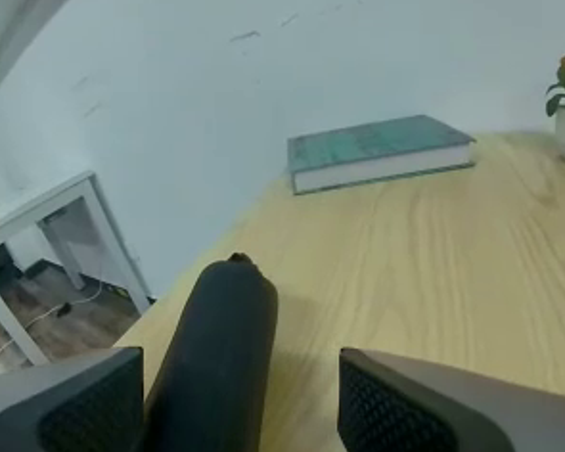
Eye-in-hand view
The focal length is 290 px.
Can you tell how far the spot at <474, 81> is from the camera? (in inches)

around 16.4 in

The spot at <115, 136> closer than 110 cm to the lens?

yes

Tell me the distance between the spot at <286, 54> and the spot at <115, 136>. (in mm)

around 646 mm

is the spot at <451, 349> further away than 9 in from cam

no

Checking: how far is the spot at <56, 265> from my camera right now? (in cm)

around 201.4 cm

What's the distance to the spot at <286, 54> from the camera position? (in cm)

around 50.9 cm

